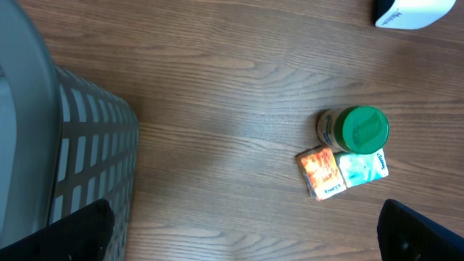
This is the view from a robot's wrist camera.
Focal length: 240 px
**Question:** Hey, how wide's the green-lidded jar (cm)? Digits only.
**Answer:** 6.0

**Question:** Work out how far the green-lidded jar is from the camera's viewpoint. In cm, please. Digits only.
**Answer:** 30.9

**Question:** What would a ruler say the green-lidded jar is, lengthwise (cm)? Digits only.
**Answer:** 9.8

